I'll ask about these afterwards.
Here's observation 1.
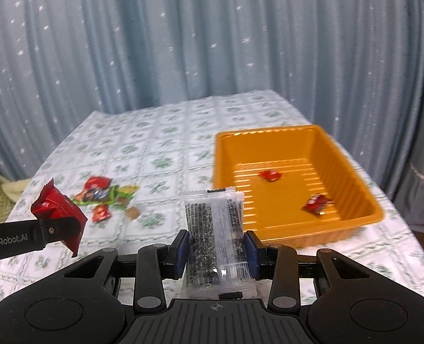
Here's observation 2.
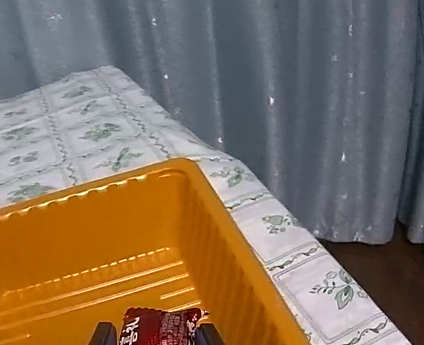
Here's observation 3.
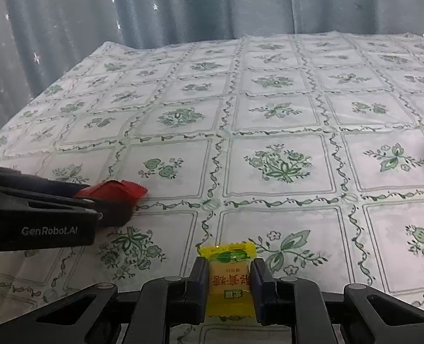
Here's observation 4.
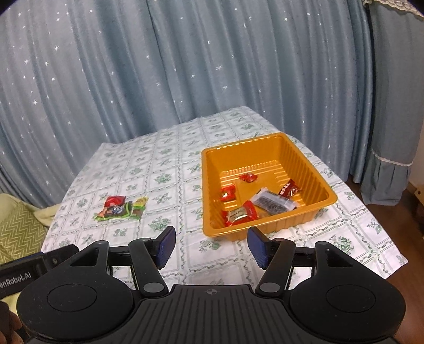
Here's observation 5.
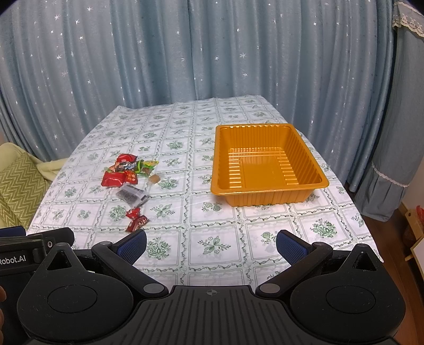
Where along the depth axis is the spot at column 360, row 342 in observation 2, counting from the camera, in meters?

0.276 metres

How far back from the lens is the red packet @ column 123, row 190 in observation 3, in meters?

0.226 metres

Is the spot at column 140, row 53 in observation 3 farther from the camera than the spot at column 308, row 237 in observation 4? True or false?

true

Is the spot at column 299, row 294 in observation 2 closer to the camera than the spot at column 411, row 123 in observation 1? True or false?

true

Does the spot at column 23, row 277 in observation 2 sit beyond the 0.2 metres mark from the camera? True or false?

true

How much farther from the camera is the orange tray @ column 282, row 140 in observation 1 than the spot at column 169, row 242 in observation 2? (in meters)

0.066 metres

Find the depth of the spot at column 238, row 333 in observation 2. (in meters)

0.264 metres

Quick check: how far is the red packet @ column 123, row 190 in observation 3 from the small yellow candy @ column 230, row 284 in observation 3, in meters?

0.127 metres

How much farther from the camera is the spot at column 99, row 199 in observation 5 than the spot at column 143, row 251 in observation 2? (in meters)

0.061 metres

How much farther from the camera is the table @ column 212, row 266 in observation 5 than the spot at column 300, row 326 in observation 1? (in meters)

0.249 metres

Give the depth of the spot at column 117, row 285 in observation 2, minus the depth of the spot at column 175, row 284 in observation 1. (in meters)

0.085 metres

